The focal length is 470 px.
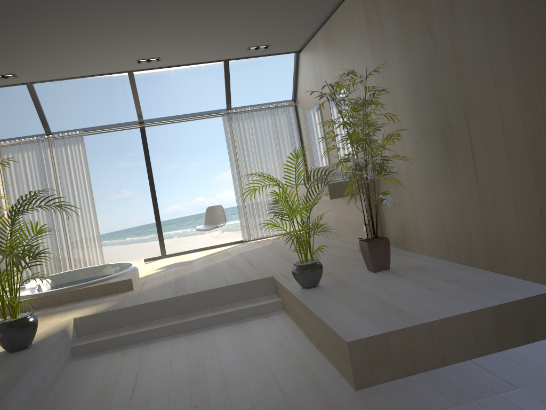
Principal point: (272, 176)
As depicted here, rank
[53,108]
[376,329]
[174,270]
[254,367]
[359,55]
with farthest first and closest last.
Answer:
[53,108] → [174,270] → [359,55] → [254,367] → [376,329]

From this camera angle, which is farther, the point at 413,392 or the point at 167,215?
the point at 167,215

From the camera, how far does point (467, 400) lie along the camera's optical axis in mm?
2246

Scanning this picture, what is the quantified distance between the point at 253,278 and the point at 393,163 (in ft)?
5.86

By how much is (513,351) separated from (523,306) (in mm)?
261

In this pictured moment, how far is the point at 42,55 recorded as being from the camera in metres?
5.38

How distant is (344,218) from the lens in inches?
235

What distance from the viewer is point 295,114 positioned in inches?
300

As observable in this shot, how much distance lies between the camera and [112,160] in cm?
1681

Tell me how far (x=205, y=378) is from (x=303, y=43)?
497cm

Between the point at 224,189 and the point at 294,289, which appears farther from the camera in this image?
the point at 224,189

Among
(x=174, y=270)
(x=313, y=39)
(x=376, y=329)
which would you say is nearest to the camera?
(x=376, y=329)

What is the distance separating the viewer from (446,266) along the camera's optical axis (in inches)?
149

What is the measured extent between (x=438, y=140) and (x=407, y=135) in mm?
493

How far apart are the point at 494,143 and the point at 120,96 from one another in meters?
15.8

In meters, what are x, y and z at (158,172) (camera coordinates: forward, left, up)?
(17.29, 4.21, 0.16)

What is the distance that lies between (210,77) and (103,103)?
3.96 m

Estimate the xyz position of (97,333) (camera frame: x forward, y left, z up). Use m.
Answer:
(4.22, 1.57, -1.40)

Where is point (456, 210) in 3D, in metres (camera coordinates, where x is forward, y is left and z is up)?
(3.74, -1.45, -0.27)

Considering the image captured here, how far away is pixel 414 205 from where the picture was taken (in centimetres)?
440

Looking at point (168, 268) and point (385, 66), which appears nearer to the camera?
point (385, 66)

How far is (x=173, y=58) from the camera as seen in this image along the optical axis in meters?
6.40

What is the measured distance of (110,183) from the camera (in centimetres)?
1674
